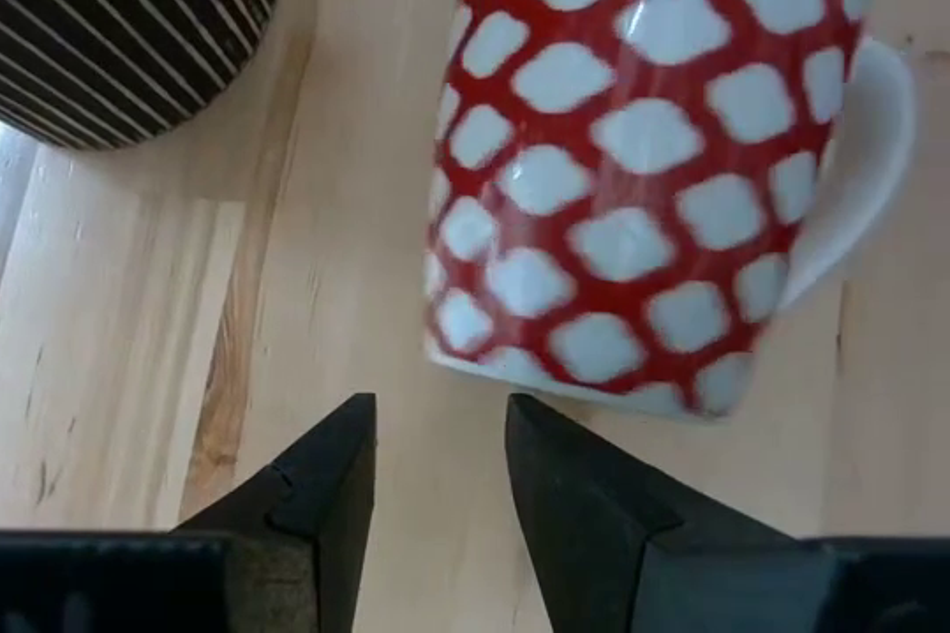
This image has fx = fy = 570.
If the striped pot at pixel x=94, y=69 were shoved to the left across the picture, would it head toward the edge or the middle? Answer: The edge
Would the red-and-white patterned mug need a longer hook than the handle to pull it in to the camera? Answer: No
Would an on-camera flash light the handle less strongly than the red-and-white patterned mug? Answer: Yes
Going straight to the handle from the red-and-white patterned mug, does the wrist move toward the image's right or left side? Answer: Right
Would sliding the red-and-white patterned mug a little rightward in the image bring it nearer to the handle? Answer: Yes
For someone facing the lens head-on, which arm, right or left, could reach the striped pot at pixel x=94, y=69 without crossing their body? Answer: Right
